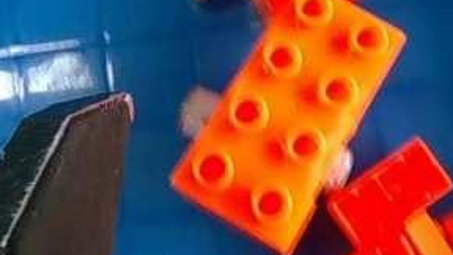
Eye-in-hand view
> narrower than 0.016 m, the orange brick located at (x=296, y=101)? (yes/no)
no
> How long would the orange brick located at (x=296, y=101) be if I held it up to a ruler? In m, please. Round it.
~0.06 m
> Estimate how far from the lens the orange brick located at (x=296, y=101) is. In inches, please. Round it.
~6 in
